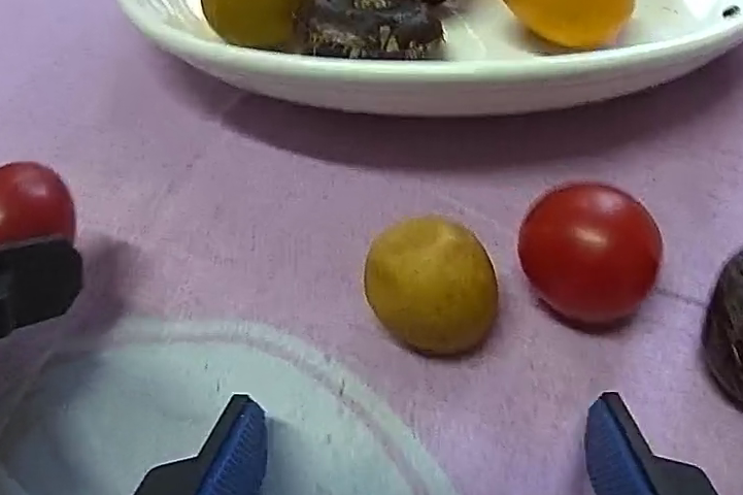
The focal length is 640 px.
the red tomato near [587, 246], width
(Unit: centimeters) 3.0 centimeters
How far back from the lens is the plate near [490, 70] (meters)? 0.136 meters
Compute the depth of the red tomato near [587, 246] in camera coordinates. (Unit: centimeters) 12.5 centimeters
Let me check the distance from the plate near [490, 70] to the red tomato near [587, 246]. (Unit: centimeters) 4.4 centimeters
